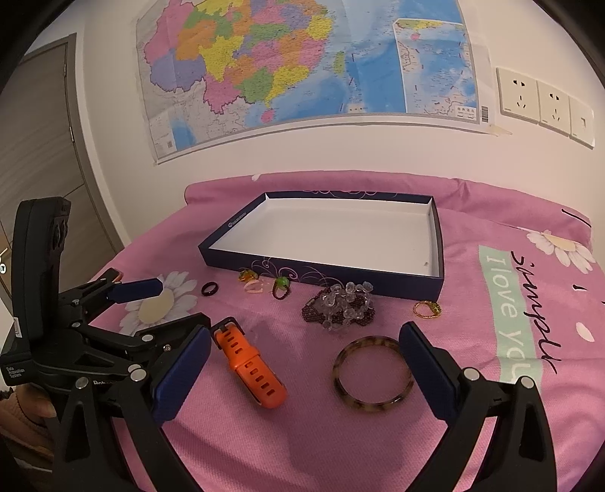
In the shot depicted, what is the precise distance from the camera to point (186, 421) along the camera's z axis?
13.5 cm

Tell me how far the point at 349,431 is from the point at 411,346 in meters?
0.080

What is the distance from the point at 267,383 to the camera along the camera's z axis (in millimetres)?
118

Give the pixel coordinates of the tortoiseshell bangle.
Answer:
(372, 372)

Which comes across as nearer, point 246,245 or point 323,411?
point 323,411

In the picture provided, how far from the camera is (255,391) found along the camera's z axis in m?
0.114

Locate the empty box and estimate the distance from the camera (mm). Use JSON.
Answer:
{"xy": [321, 267], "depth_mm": 224}

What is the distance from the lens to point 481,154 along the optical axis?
0.933 feet

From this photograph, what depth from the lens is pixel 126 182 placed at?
83.2cm

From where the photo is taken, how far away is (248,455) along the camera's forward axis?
114 mm

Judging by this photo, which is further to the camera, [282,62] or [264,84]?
[264,84]

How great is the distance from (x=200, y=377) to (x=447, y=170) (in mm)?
467

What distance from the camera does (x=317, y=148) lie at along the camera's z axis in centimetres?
42.4

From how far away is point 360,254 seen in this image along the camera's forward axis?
0.890 feet

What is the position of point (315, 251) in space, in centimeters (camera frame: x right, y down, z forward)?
(1.5, -1.3, 29.2)

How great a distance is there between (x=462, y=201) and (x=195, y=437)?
47.9 centimetres

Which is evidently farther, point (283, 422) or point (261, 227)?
point (261, 227)

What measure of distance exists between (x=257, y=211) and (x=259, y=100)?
0.252m

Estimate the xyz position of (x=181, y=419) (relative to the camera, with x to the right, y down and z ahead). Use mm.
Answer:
(-99, 127, 136)
